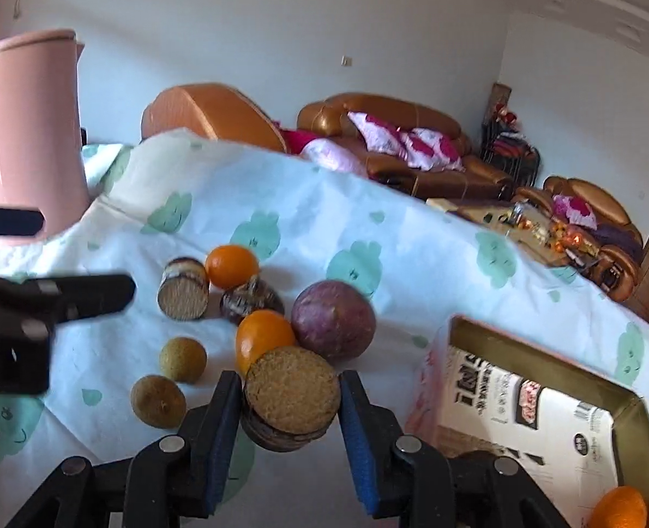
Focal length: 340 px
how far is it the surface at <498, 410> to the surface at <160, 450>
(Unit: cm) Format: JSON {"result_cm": 20.5}
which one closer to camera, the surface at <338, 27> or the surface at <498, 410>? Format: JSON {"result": "surface at <498, 410>"}
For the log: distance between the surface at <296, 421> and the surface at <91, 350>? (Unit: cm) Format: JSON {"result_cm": 14.7}
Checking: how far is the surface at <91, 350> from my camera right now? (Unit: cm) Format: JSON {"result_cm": 16.3}
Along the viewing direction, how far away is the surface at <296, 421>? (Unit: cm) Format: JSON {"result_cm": 9.9}
